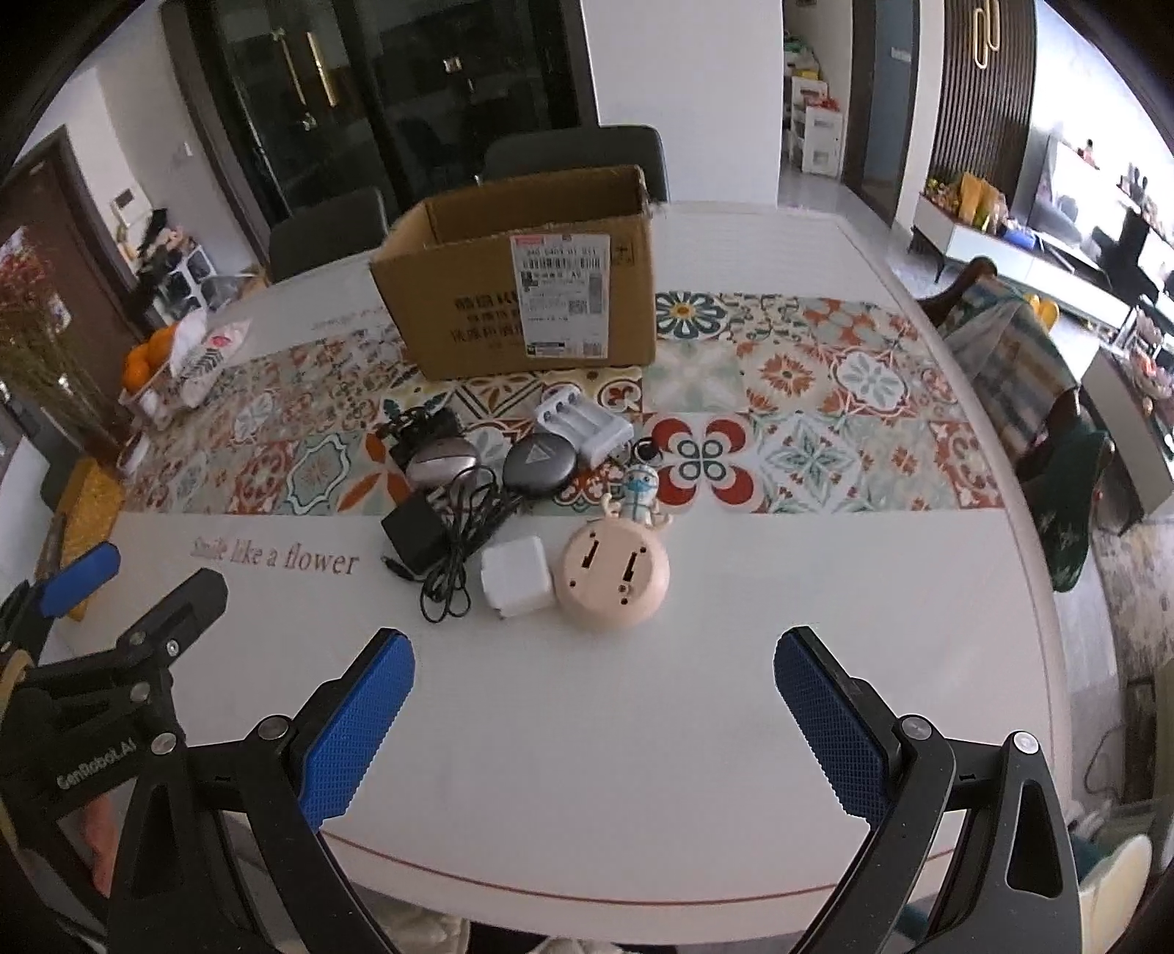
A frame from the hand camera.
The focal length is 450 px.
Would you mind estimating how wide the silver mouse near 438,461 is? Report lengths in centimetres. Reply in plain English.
About 5.8cm, judging by the image.
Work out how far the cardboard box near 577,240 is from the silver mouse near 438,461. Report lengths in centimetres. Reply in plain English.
Roughly 20.0cm in a straight line.
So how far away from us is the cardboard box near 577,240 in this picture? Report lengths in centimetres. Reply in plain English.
It's about 29.1cm away.
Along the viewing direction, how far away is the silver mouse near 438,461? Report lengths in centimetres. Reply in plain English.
I'd estimate 33.9cm.
